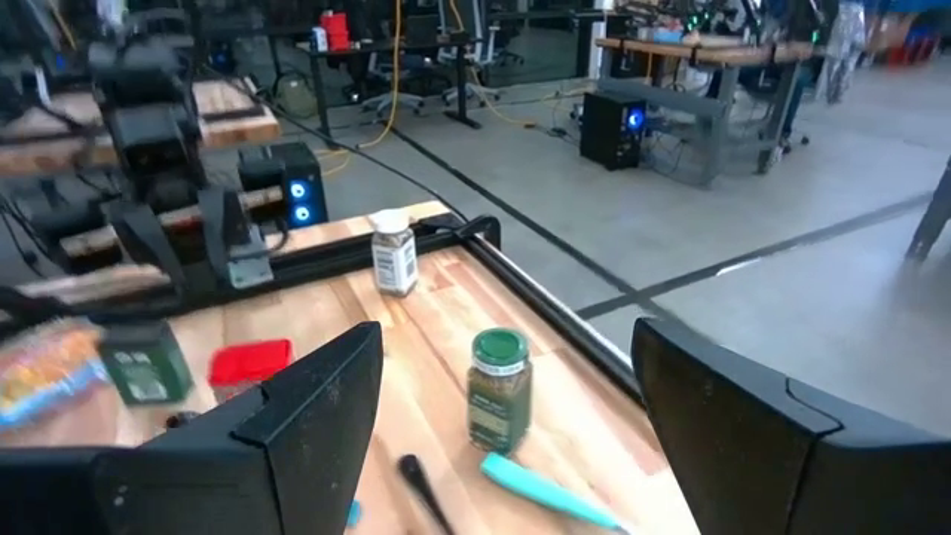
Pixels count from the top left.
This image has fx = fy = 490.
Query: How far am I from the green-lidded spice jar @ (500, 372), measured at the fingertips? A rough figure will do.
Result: Approximately 27 centimeters.
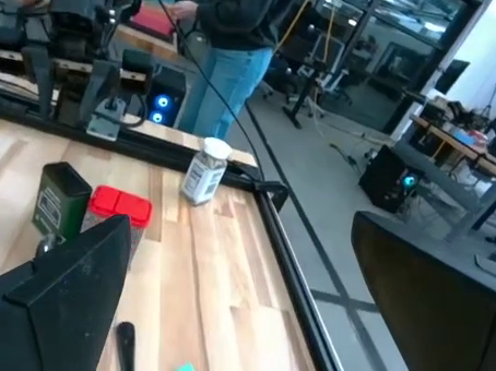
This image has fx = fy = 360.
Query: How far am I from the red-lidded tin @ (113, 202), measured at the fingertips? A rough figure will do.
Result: Approximately 30 centimeters.
